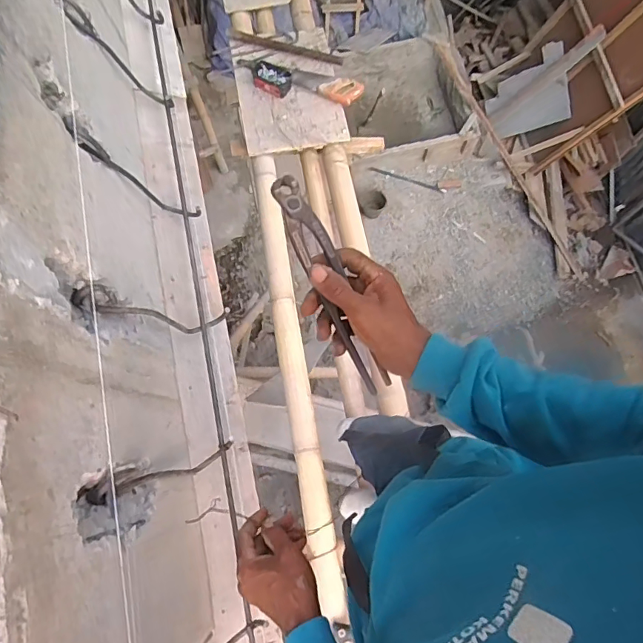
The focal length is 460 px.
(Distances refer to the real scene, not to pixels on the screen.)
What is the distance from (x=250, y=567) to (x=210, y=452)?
0.853 feet

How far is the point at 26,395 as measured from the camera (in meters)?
0.366

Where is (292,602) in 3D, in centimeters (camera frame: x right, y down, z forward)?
(-2.9, 27.7, 45.7)

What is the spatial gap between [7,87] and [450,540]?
0.561 m

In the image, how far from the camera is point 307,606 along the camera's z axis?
45.9cm

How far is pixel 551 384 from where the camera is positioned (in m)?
0.378

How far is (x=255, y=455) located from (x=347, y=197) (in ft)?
4.581

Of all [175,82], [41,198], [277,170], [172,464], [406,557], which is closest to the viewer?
[406,557]

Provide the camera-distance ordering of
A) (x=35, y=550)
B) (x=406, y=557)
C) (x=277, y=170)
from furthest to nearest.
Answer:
(x=277, y=170) > (x=406, y=557) > (x=35, y=550)

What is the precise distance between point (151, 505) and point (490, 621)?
0.401 metres

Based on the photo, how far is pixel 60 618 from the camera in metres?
0.341

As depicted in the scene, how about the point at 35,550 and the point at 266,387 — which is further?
the point at 266,387

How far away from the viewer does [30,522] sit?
0.336m

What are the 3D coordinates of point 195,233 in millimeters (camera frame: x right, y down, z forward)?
(-220, -153, 811)

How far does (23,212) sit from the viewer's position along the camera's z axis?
42.1 cm

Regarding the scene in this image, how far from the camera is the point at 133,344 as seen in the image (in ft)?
1.935

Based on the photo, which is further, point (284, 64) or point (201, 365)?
point (284, 64)

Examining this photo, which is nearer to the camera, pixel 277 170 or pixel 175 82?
pixel 175 82

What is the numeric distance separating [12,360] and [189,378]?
0.377 m

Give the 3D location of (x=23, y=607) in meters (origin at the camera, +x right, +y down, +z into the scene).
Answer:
(-0.199, 0.191, 0.310)

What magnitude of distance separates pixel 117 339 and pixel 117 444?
4.98 inches

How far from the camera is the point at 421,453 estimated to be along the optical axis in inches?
20.86

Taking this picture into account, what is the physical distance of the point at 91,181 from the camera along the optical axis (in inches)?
22.55
